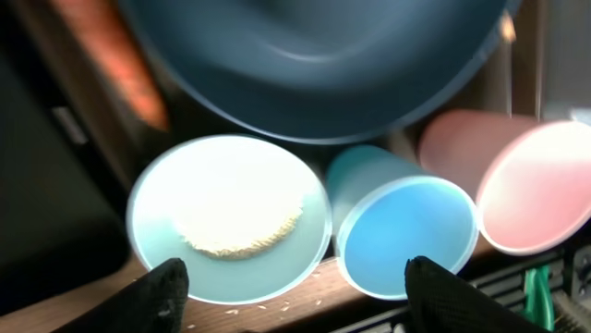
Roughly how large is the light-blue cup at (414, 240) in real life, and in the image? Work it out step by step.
Physical span ~ 8.3 cm
Edges: (331, 200), (464, 265)
Span in pixels = sqrt((464 - 331)**2 + (265 - 200)**2) = 148 px
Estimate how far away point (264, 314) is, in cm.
27.6
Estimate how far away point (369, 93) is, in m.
0.190
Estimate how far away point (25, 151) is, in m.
0.192
